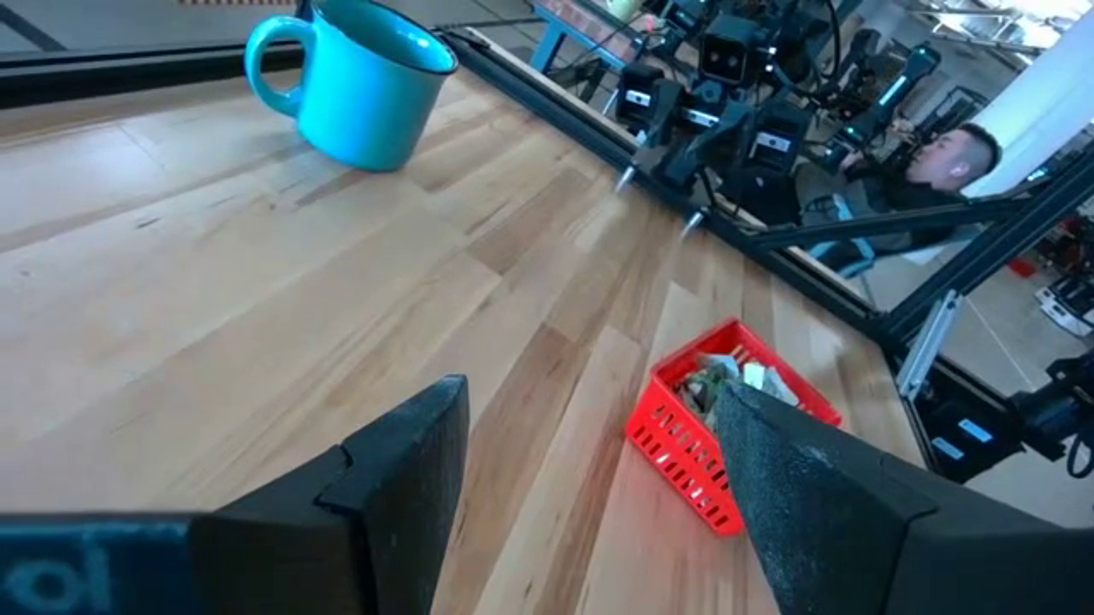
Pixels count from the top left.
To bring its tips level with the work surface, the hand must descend 170 millimetres.
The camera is 240 millimetres above the work surface.
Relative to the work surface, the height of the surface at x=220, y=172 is 0 millimetres.
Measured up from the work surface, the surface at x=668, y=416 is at 39 millimetres.
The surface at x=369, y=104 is 57 millimetres above the work surface.
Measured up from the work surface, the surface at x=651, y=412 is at 31 millimetres.
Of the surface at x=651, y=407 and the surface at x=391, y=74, the surface at x=391, y=74 is higher.
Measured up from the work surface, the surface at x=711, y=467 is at 36 millimetres.
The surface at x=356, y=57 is 86 millimetres above the work surface.
